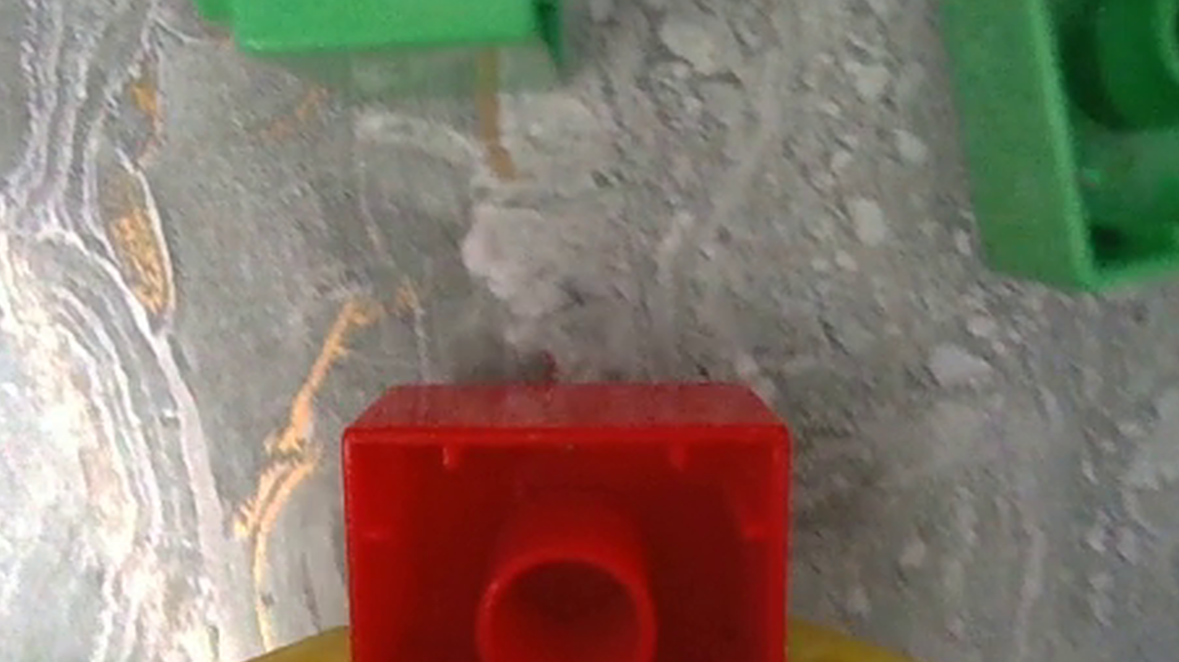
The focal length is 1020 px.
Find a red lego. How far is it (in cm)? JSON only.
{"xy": [567, 551], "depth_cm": 6.8}
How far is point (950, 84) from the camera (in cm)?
9.1
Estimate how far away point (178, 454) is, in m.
0.10
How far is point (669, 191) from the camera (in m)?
0.09
